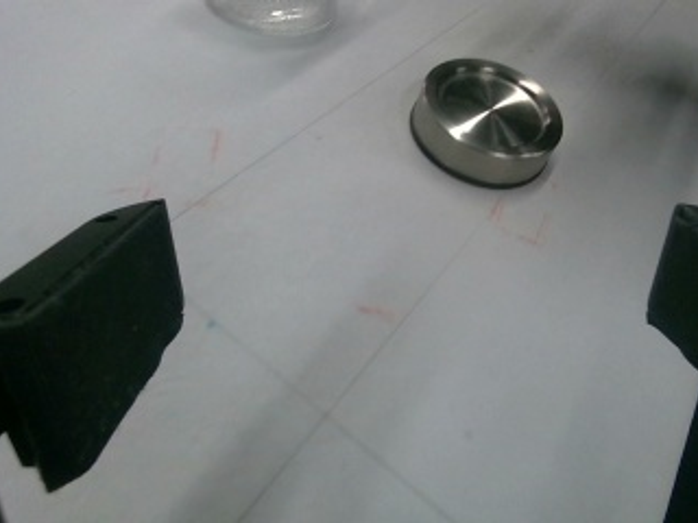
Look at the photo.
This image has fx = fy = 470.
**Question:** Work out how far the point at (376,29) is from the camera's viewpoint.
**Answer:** 0.274 m.

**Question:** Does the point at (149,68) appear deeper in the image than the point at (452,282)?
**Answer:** Yes.

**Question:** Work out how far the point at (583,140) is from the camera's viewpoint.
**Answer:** 0.248 m.

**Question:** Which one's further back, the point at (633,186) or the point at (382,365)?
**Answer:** The point at (633,186).

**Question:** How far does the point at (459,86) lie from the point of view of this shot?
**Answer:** 0.226 m.

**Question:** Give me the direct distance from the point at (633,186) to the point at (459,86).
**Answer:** 0.105 m.

